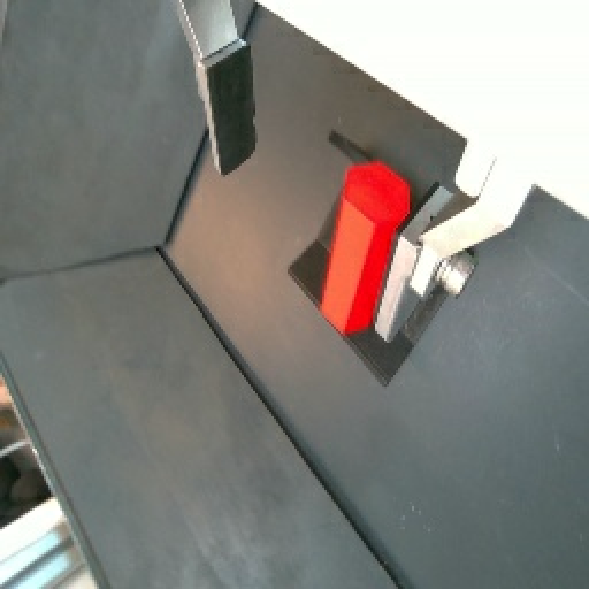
Prompt: Estimate the distance between the camera and the point at (187, 111). Reply in plain English.
Response: The estimated depth of the point at (187, 111) from the camera is 0.403 meters.

Prompt: Estimate the distance between the camera and the point at (125, 569). Reply in plain English.
Response: The estimated depth of the point at (125, 569) from the camera is 0.343 meters.

Prompt: Estimate the distance between the camera and the point at (125, 435). Reply in plain English.
Response: The estimated depth of the point at (125, 435) from the camera is 0.388 meters.

Prompt: Estimate the distance between the camera and the point at (410, 265). Reply in plain English.
Response: The estimated depth of the point at (410, 265) from the camera is 0.115 meters.

